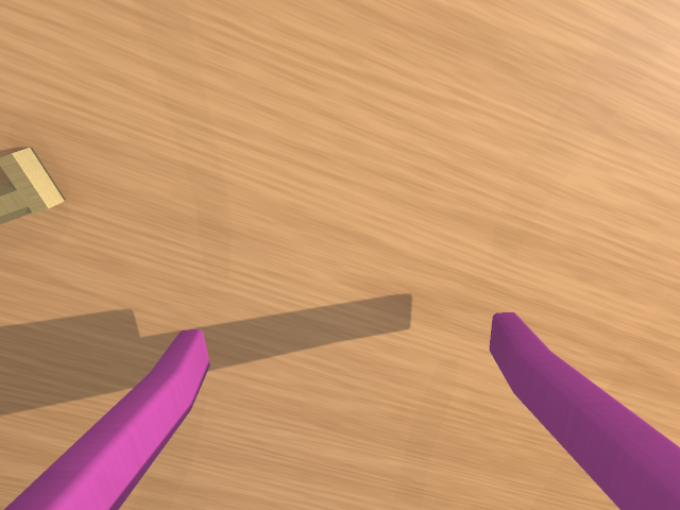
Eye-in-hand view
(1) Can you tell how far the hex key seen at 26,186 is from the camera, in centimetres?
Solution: I'd say 11.4 cm.
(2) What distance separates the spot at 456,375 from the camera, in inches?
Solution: 6.1 in or so.
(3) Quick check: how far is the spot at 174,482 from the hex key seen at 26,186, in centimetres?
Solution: It comes to 13.0 cm.
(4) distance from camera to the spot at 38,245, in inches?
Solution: Somewhere near 5.1 in.
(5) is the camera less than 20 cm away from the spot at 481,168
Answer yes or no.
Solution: Yes.
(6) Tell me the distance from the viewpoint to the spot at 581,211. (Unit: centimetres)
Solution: Roughly 12.9 cm from the viewpoint.
